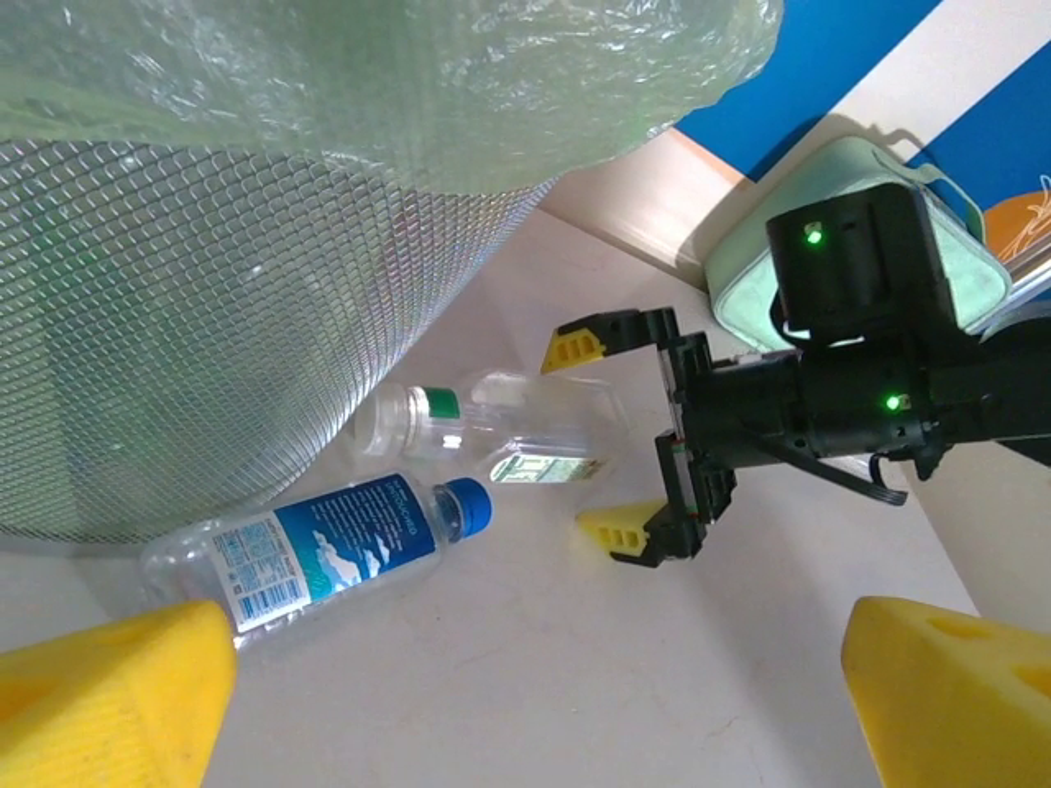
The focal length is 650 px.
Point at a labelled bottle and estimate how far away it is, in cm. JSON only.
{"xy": [271, 567], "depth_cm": 24.2}
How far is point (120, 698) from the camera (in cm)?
7.1
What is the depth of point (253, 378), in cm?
20.1
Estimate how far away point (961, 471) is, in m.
0.83
